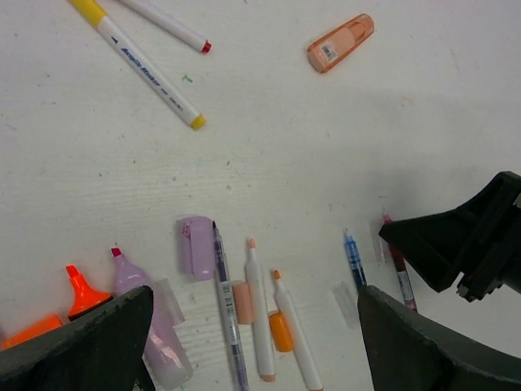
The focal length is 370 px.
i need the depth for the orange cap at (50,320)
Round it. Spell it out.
nine inches
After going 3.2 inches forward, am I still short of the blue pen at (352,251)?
yes
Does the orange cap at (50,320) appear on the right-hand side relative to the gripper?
no
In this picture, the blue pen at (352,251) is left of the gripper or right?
right
